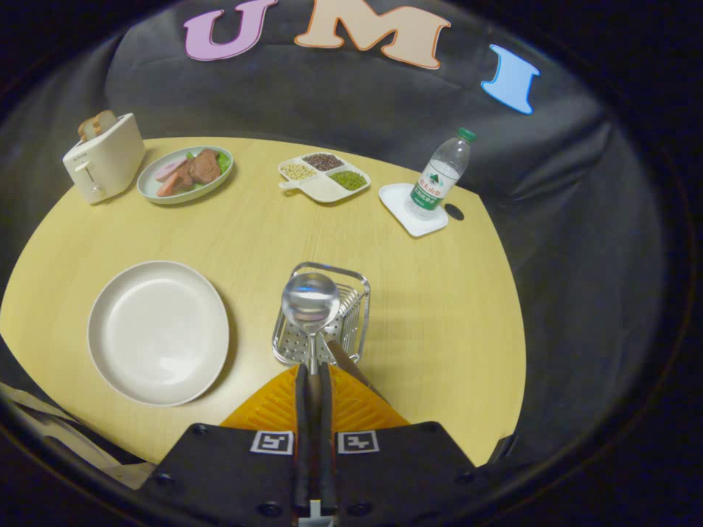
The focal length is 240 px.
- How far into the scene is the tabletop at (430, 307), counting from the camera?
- 36.1 cm.
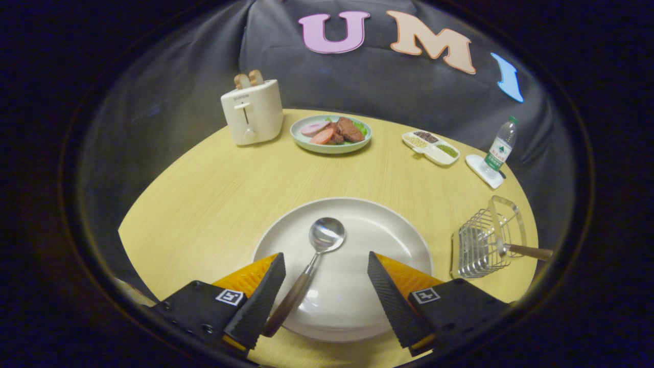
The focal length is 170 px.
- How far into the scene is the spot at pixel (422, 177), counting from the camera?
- 31.4 cm.
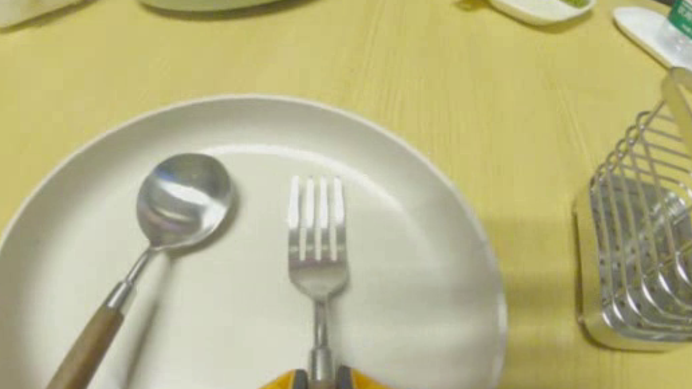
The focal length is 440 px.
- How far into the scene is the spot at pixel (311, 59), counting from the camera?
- 29.4 cm.
